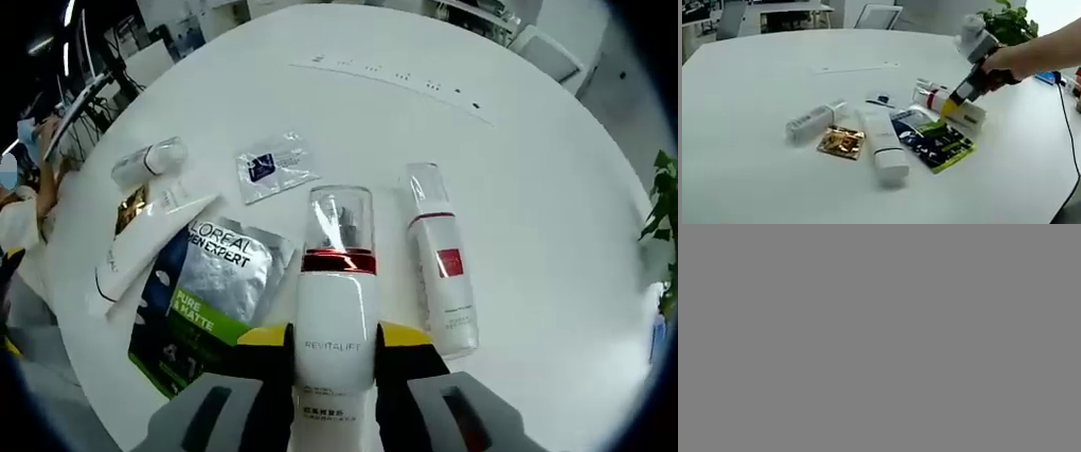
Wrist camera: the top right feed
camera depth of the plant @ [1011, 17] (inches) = 29.3
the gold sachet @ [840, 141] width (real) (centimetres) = 6.2
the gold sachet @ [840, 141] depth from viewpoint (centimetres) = 35.4
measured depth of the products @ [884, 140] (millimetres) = 323
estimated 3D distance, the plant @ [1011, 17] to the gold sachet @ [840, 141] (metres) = 0.950
